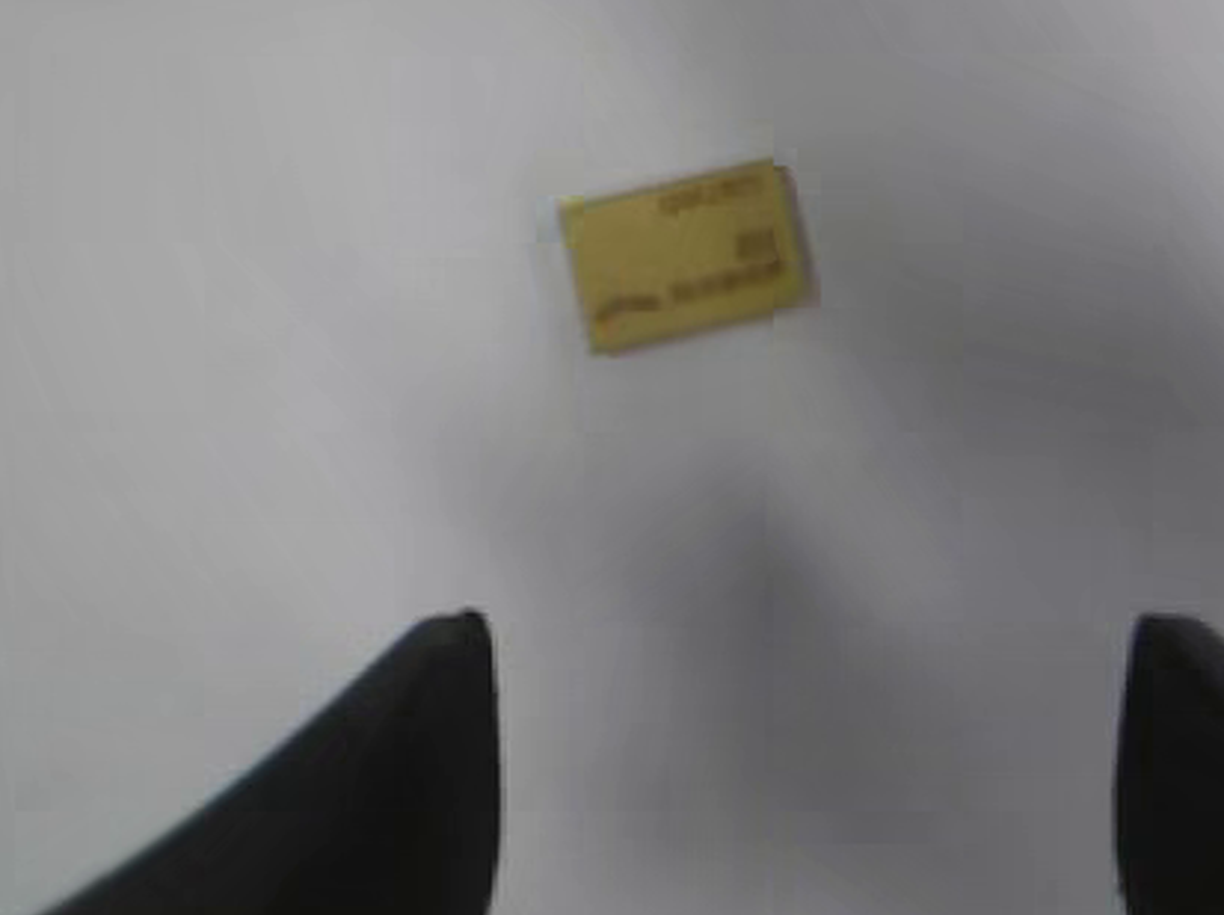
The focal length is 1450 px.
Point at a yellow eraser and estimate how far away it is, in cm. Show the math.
Location: (697, 253)
Endpoints: (576, 280), (799, 233)
Size in pixels = sqrt((799 - 576)**2 + (280 - 233)**2) = 228 px
Physical size ~ 3.3 cm
Distance = focal length * physical size / size in pixels = 1450 * 3.3 / 228 = 21.0 cm
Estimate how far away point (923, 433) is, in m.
0.22
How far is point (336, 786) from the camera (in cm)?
8.9
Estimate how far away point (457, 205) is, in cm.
21.6
